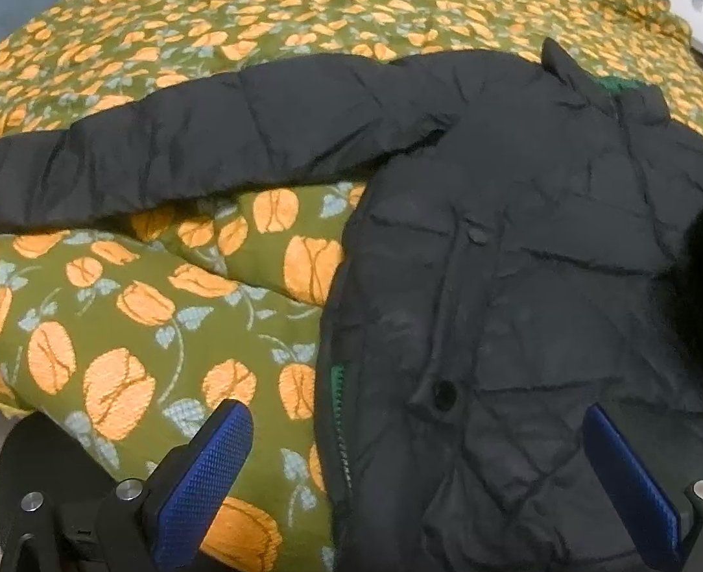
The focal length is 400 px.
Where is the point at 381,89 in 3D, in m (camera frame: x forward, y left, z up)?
(0.321, -0.022, 0.177)

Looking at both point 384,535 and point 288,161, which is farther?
point 288,161

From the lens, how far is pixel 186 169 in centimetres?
26.8

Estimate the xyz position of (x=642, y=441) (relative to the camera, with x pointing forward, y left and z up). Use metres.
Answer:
(0.069, -0.069, -0.039)

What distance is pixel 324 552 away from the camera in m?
0.160

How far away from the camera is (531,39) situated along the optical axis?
54.1 cm

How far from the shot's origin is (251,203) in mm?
272

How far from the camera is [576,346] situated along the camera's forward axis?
0.683ft

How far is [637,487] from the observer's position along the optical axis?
0.200ft

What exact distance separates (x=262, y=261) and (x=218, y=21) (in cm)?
45.7

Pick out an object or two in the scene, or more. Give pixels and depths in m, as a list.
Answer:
- black puffer jacket (516, 283): 0.237 m

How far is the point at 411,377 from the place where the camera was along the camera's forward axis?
0.193 m

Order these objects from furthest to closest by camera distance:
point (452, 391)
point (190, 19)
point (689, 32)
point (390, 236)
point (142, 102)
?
point (689, 32)
point (190, 19)
point (142, 102)
point (390, 236)
point (452, 391)

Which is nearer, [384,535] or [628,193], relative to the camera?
[384,535]

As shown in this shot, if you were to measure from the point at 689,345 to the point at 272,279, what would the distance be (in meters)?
0.302

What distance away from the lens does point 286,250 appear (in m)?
0.263

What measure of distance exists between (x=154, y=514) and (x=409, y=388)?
145 millimetres

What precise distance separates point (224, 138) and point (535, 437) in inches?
11.60
